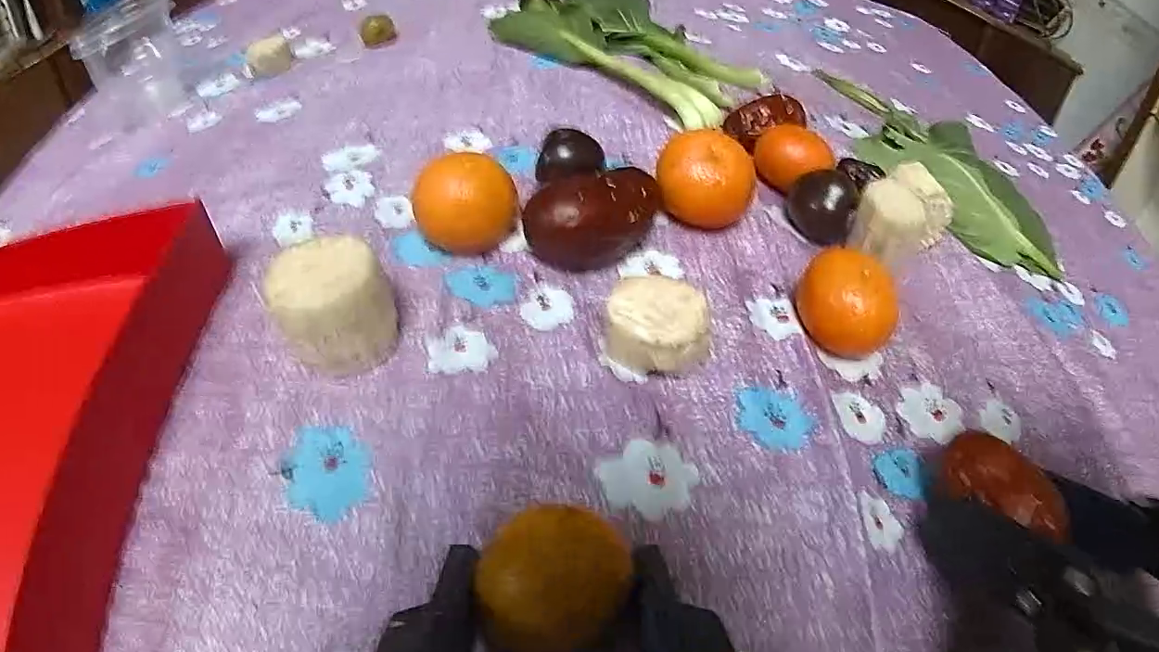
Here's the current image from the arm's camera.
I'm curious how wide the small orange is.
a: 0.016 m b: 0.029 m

b

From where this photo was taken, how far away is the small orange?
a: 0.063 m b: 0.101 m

b

